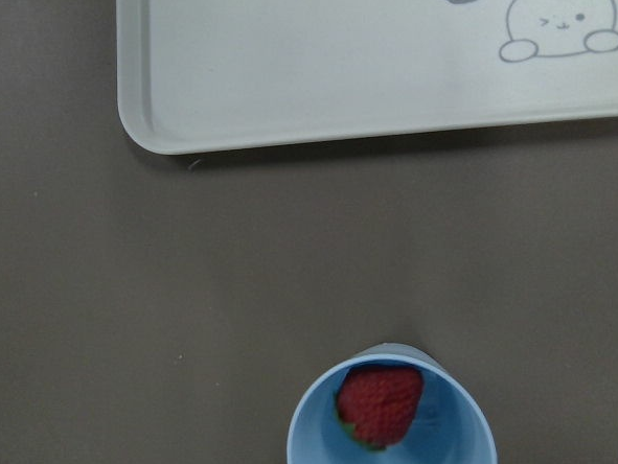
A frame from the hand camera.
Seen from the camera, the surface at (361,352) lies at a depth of 25.0 cm.
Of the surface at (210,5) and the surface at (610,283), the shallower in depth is the surface at (610,283).
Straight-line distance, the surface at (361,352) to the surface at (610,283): 12.9 cm.
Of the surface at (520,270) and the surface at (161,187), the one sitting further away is the surface at (161,187).
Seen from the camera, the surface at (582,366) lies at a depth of 24.1 cm.
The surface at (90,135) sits 30.6 cm from the camera.
